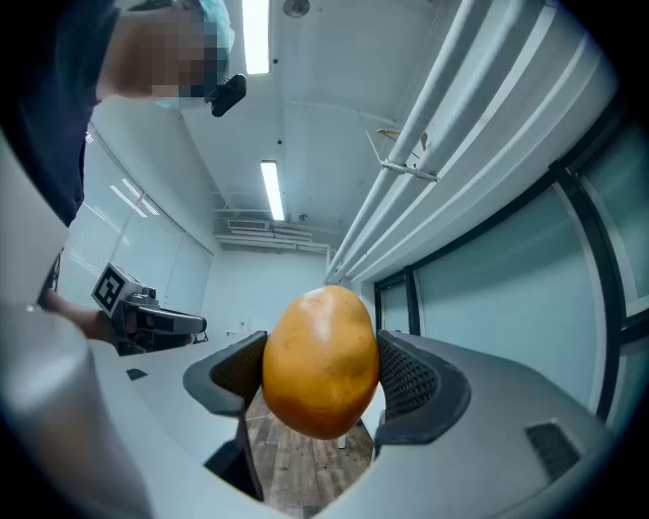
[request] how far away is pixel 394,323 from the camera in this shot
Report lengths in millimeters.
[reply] 2046 millimeters
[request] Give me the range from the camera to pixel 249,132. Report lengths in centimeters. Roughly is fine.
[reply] 176 centimeters
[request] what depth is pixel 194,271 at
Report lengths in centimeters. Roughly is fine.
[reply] 266 centimeters
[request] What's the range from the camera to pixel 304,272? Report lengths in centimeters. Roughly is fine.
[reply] 382 centimeters
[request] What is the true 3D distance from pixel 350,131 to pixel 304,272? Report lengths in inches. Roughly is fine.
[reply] 121 inches
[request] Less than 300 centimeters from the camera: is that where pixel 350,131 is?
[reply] Yes
